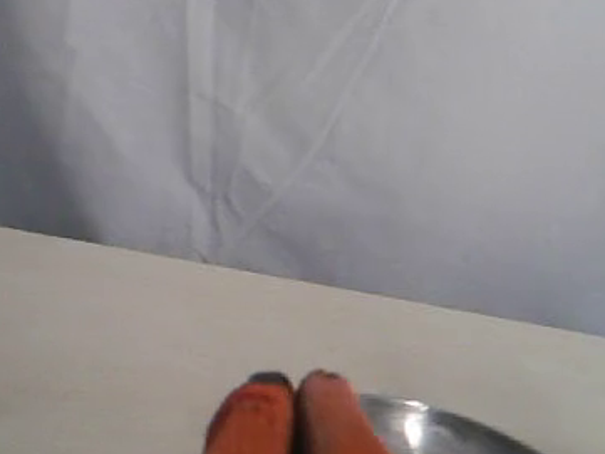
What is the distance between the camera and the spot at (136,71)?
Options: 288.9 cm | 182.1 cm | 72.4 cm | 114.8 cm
72.4 cm
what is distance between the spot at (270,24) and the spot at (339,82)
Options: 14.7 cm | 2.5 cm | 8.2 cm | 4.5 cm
8.2 cm
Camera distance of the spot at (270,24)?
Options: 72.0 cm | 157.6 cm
72.0 cm
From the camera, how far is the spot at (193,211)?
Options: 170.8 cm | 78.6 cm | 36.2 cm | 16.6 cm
78.6 cm
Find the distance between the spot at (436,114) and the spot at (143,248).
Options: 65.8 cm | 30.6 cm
30.6 cm
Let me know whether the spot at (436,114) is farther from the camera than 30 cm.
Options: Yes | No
Yes
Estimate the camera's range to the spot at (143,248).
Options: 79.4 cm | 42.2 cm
79.4 cm
